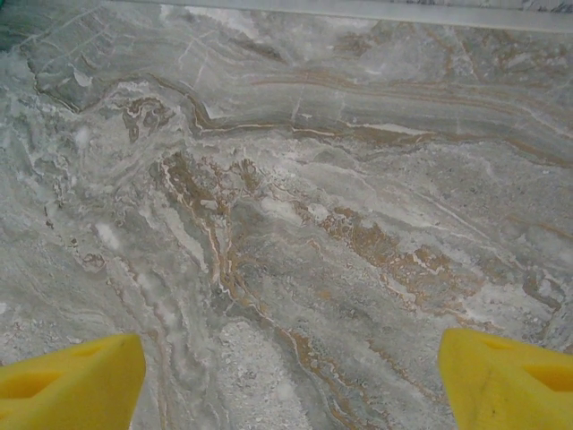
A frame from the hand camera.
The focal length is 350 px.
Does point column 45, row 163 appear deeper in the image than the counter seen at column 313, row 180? Yes.
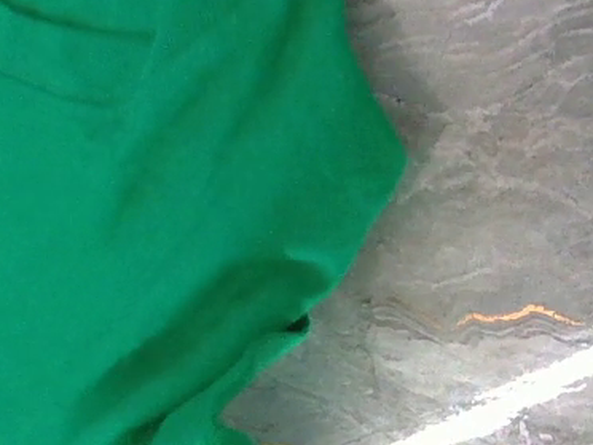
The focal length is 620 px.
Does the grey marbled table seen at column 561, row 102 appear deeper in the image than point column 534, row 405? No.
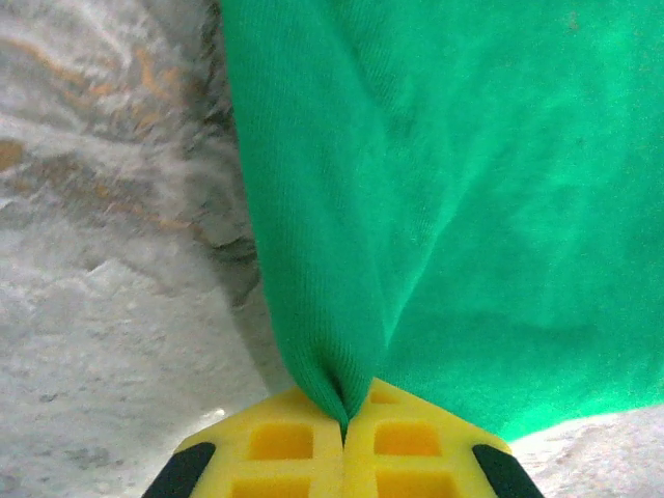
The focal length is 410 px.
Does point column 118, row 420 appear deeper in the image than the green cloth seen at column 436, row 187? No.
